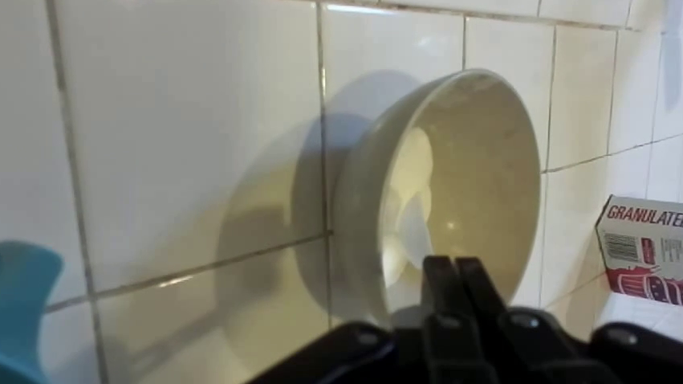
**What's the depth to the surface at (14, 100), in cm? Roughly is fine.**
Around 18 cm.

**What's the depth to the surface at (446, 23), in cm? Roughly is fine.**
Around 32 cm.

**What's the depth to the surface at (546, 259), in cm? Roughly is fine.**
Around 45 cm.

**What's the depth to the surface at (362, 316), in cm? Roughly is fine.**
Around 30 cm.

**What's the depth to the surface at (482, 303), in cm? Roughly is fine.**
Around 14 cm.

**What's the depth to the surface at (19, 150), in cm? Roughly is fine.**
Around 18 cm.

